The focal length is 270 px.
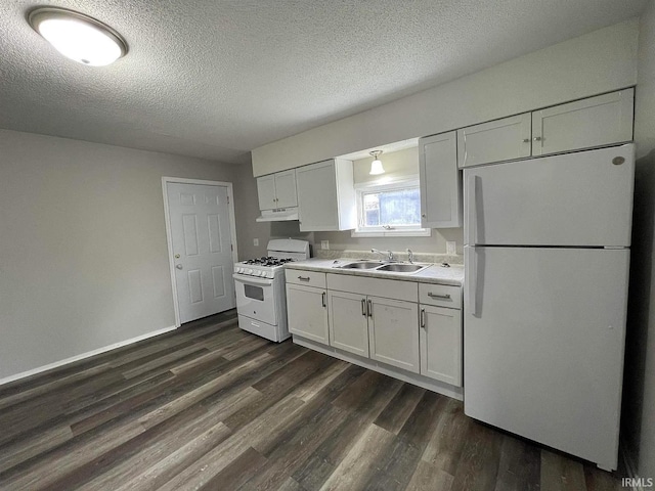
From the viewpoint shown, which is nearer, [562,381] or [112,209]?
[562,381]

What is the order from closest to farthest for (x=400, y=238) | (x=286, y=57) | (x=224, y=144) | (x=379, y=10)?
1. (x=379, y=10)
2. (x=286, y=57)
3. (x=400, y=238)
4. (x=224, y=144)

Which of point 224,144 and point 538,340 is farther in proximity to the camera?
point 224,144

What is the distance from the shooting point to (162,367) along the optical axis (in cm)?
272

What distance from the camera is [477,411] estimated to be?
1.72 metres

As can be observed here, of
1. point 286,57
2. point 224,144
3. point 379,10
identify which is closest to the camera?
point 379,10

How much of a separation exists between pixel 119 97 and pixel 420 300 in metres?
2.82

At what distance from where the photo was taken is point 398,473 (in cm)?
148

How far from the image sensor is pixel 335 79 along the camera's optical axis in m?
1.97

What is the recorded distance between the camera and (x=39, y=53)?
1.52 metres

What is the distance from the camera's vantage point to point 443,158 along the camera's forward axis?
216 centimetres

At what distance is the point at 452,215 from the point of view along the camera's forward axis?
2.17 metres

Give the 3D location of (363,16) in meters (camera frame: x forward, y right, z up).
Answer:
(1.40, 0.19, 1.19)

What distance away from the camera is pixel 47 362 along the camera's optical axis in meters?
2.78

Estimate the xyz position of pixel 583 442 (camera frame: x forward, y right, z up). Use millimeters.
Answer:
(1407, 1343, -1032)

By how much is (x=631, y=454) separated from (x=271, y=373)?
2390 millimetres

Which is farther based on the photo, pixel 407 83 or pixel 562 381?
pixel 407 83

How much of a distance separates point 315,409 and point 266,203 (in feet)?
8.35

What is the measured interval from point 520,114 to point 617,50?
49 centimetres

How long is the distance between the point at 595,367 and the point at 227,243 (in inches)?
169

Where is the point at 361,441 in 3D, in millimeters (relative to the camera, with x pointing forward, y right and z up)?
(1702, 217, -1242)

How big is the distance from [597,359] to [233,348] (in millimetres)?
3025

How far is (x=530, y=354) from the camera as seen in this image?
1.50m
